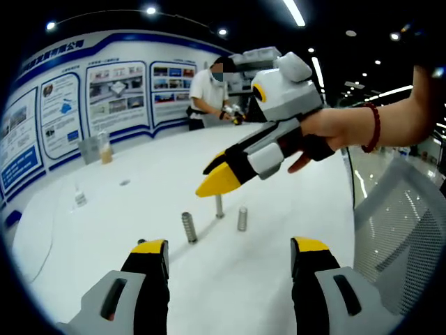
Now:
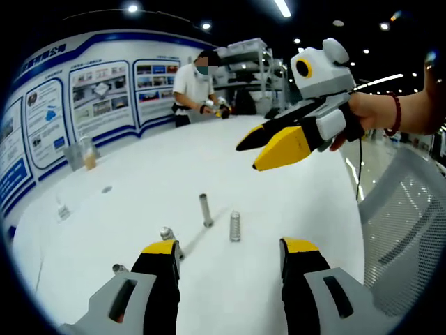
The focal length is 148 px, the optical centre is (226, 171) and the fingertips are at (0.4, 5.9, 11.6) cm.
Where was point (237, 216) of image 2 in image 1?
[245, 211]
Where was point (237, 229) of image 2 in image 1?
[244, 222]
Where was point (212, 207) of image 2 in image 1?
[224, 202]
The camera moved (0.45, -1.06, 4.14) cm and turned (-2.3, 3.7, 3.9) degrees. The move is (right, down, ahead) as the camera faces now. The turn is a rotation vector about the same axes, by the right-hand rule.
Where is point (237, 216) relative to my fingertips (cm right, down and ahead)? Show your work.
Same point in image 1: (245, 211)
Lens distortion: small
Corrected for the turn = (245, 211) rotated by (2.3, -3.7, -3.9) degrees = (238, 203)
Parallax in y = 203 - 216 = -13 px
Pixels from centre = 203 - 171 = 32 px
Depth = (focal length × move down - pixels from centre × move ahead) / parallax = (148 × (-1.06) - 32 × 4.14) / (-13) = (-156.88 - 132.48) / (-13) = -289.36 / (-13) = 22.3 cm
Right of the camera ≈ 1.7 cm
Down from the camera ≈ 7.1 cm
From the fingertips = (right, down, depth) - fingertips = (1.7, 7.1, 22.3) - (0.4, 5.9, 11.6) = (1.3, 1.2, 10.7) cm
Between the fingers? no
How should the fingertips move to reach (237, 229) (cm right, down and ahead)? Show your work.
Same point in image 1: (244, 222)
Lens distortion: too large to triangulate
Estimated depth ≈ 20.6 cm
Right of the camera ≈ 1.5 cm
Down from the camera ≈ 8.6 cm
From the fingertips = (right, down, depth) - fingertips = (1.5, 8.6, 20.6) - (0.4, 5.9, 11.6) = (1.1, 2.7, 9.0) cm
Between the fingers? no
